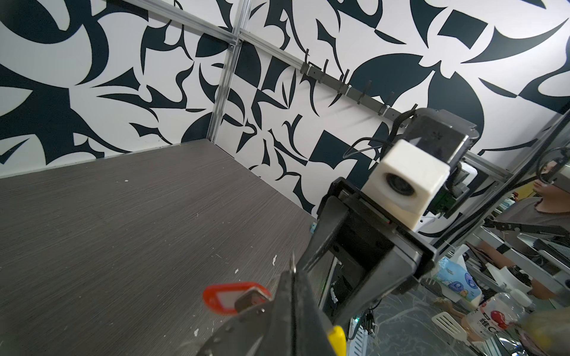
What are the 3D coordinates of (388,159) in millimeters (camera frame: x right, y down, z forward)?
(55, -6, 114)

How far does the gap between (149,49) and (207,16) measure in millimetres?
223

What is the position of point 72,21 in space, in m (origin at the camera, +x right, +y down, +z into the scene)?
(-0.469, -0.295, 0.423)

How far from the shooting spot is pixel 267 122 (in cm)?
85.3

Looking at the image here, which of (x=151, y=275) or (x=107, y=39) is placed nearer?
(x=151, y=275)

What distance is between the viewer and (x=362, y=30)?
2.094 ft

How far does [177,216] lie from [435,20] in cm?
87.9

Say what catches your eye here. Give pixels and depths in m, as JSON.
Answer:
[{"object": "table", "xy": [123, 215], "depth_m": 0.470}]

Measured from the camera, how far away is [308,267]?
0.485 ft

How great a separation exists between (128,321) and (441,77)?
0.907 meters

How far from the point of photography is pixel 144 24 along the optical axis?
1.742ft

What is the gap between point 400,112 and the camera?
64.3 centimetres

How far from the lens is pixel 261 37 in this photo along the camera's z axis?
0.771 m

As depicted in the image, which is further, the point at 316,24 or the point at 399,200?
the point at 316,24

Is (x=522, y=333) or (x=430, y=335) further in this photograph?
(x=522, y=333)

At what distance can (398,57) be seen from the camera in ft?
2.028

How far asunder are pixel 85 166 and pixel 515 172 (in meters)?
1.184

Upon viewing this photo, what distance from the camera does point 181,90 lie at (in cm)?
72.4
